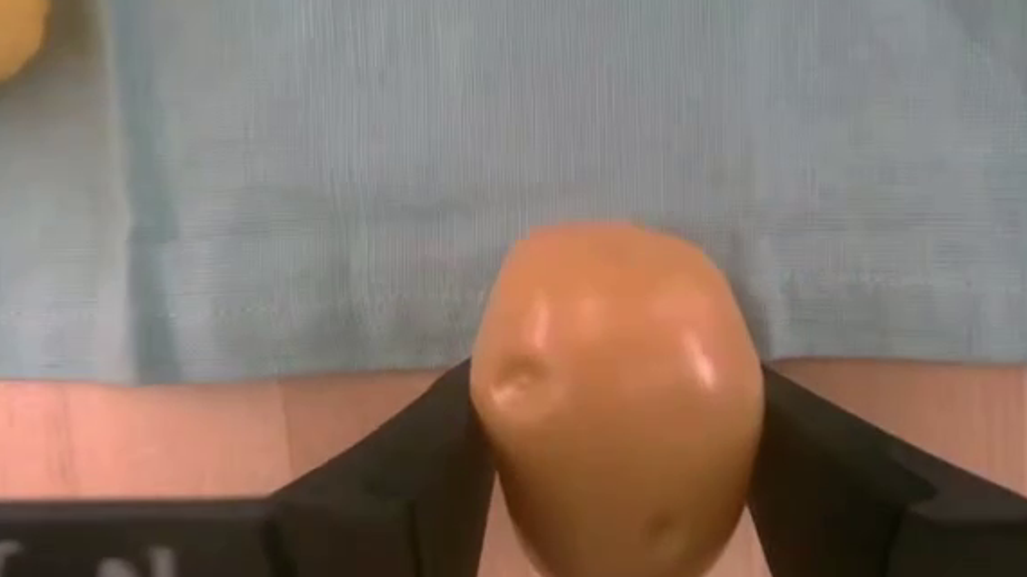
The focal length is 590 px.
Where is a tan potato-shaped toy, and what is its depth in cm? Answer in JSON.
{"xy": [617, 374], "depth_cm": 8.0}
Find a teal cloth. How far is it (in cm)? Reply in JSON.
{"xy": [280, 148], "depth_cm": 10.7}
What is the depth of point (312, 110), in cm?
10.6
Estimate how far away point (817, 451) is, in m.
0.074
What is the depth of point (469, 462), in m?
0.084
